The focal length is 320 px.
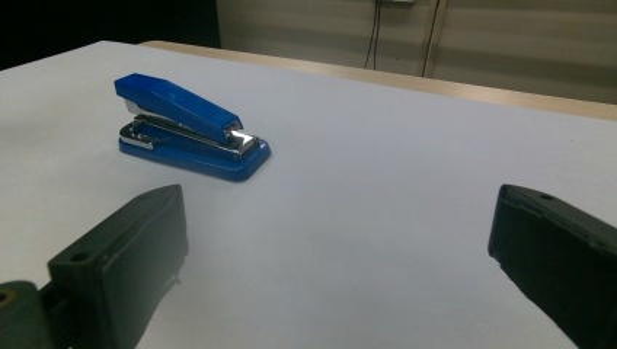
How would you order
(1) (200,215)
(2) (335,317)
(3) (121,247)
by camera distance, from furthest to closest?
(1) (200,215) > (2) (335,317) > (3) (121,247)

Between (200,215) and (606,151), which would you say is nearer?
(200,215)

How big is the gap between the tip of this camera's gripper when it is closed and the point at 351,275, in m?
0.081

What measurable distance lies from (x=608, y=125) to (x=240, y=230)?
34.7 centimetres

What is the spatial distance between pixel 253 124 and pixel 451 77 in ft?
4.300

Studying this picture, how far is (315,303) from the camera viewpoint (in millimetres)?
162

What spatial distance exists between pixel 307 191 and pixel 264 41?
1.489m

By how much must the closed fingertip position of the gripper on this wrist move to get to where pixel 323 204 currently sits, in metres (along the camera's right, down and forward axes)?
(0.002, 0.015, 0.108)

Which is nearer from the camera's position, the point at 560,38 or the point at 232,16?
the point at 560,38

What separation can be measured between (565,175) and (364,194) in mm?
156

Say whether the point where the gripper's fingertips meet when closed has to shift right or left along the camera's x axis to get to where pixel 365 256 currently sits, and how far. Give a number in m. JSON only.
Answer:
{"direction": "right", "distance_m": 0.025}

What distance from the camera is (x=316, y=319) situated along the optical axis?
0.156 meters

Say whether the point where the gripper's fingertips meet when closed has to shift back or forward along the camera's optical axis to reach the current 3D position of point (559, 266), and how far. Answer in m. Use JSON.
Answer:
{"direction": "back", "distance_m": 0.044}

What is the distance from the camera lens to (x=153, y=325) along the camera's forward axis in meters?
0.156

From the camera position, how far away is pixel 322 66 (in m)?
0.504

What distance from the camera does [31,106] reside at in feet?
1.169

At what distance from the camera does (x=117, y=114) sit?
0.336 meters

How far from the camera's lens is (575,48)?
1150 millimetres

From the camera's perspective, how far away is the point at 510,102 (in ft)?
1.275

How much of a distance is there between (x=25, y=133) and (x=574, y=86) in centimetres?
161.8

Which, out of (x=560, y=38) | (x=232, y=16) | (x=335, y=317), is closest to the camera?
(x=335, y=317)

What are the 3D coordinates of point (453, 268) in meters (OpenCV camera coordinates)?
(0.082, 0.053, 0.177)

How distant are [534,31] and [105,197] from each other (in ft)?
4.839

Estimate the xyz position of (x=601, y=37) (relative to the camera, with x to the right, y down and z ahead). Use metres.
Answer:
(1.030, -0.480, 1.105)

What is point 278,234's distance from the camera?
0.653 feet

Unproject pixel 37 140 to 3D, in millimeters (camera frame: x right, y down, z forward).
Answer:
(-256, -32, 296)
